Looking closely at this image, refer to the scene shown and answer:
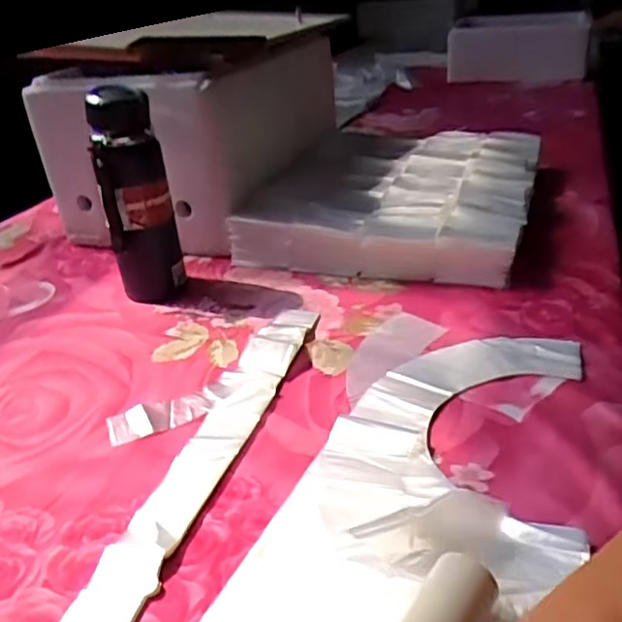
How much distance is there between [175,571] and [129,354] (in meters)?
0.277

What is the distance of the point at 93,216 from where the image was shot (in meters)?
0.845

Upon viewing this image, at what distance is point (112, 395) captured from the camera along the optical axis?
0.613 metres

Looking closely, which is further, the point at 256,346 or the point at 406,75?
the point at 406,75

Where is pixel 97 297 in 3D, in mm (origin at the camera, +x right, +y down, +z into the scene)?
(-253, -15, 776)

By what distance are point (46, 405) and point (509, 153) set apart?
0.704 metres

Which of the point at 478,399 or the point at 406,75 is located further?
the point at 406,75

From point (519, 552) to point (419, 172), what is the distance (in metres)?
0.579

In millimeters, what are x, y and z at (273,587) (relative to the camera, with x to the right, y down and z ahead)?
(-24, 178, 423)

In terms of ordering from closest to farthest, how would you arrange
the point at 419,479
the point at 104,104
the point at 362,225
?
the point at 419,479
the point at 104,104
the point at 362,225

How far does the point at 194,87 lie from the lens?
0.728 meters

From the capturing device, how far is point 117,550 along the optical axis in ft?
1.471

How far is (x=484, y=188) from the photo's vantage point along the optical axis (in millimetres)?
832

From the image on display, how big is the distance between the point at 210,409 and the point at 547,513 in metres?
0.286

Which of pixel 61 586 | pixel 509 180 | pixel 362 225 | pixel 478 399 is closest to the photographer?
pixel 61 586

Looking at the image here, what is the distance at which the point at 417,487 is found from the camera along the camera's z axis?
0.482m

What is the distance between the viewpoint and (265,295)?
2.510 feet

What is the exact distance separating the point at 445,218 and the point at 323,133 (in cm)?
35.5

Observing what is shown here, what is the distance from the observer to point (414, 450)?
51.0 centimetres

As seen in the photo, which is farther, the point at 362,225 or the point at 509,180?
the point at 509,180

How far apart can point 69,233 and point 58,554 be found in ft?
1.821

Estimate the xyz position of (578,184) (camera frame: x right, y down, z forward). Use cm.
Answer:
(46.3, -21.8, 113.2)

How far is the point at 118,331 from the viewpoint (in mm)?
700
